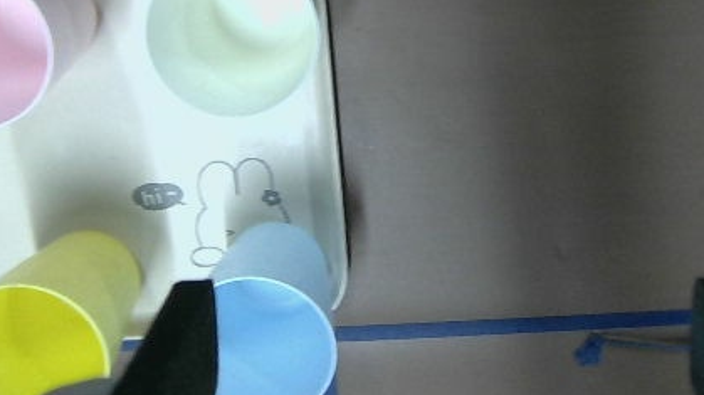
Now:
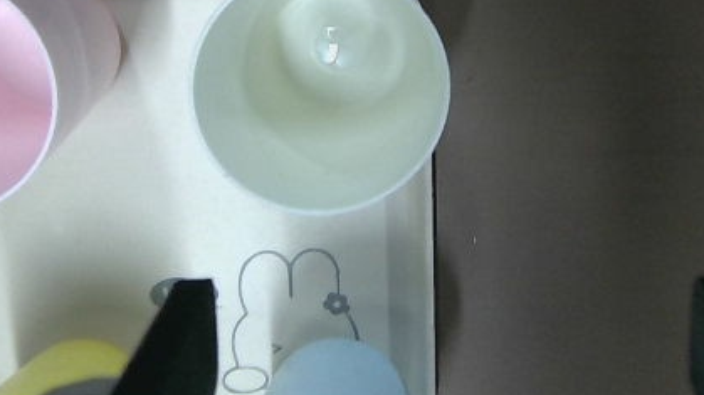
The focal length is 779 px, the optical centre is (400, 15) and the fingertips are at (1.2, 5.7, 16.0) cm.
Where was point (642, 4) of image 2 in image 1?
out of view
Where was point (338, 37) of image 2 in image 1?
[254, 0]
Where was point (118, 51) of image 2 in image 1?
[94, 16]
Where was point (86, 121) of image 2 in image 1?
[74, 68]
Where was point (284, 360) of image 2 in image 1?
[235, 240]
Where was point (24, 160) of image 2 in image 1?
[29, 95]
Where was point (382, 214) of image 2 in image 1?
[300, 131]
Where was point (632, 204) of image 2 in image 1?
[485, 118]
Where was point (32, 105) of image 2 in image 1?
[33, 56]
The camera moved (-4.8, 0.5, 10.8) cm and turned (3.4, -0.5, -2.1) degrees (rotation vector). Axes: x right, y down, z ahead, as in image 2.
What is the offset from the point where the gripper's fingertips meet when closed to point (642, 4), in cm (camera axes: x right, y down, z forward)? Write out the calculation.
In image 1: out of view, so can't triangulate
Depth ≈ 31.1 cm
Right of the camera = (x − centre x) × depth ÷ focal length = (642 − 400) × 31.1 ÷ 779 = 9.7 cm
Down from the camera = (y − centre y) × depth ÷ focal length = (4 − 15) × 31.1 ÷ 779 = -0.4 cm
Offset = (right, down, depth) − fingertips = (9.7, -0.4, 31.1) − (1.2, 5.7, 16.0) = (8.5, -6.1, 15.1) cm
Would closing now pinch that exact spot? no
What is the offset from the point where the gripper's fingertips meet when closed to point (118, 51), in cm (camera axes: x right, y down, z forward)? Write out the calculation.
In image 1: (94, 16)
Lens distortion: small
With the camera's turn undone = (94, 16) rotated by (-3.4, 0.5, 2.1) degrees = (101, 51)
Disparity in x = 101 − 118 = -17 px
Pixels from centre = 101 − 400 = -299 px
Depth = (focal length × move right − pixels from centre × move ahead) ÷ disparity = (779 × (-4.8) − (-299) × 10.8) ÷ (-17) = (-3739.2 − (-3229.2)) ÷ (-17) = -510 ÷ (-17) = 30.0 cm
Right of the camera = (x − centre x) × depth ÷ focal length = (118 − 400) × 30.0 ÷ 779 = -10.9 cm
Down from the camera = (y − centre y) × depth ÷ focal length = (51 − 15) × 30.0 ÷ 779 = 1.4 cm
Offset = (right, down, depth) − fingertips = (-10.9, 1.4, 30.0) − (1.2, 5.7, 16.0) = (-12.1, -4.3, 14.0) cm
Would closing now pinch that exact spot? no
